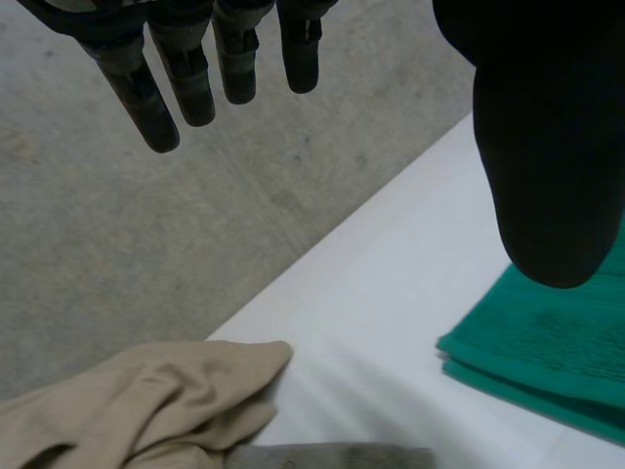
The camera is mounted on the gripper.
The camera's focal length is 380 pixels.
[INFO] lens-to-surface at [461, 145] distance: 28 inches
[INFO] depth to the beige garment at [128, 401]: 11 inches
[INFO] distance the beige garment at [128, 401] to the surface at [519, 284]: 12 inches
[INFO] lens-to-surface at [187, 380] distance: 12 inches
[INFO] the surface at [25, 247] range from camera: 22 inches
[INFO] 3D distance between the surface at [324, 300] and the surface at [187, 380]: 9 inches
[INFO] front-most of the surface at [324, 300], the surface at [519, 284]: the surface at [519, 284]
